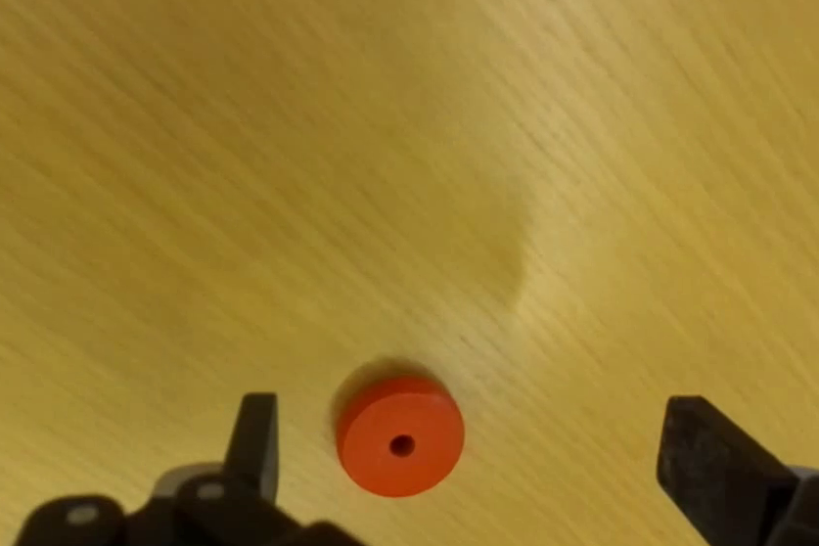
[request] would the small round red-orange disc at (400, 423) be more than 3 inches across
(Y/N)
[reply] N.
